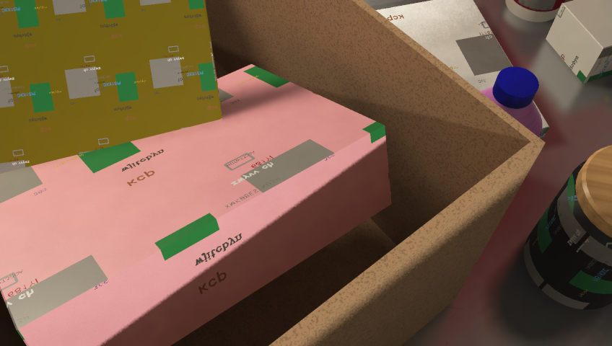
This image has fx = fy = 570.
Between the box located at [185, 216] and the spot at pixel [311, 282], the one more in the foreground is the box located at [185, 216].
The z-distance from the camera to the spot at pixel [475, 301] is 47.2 centimeters.
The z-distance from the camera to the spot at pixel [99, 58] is 36.4 centimeters.
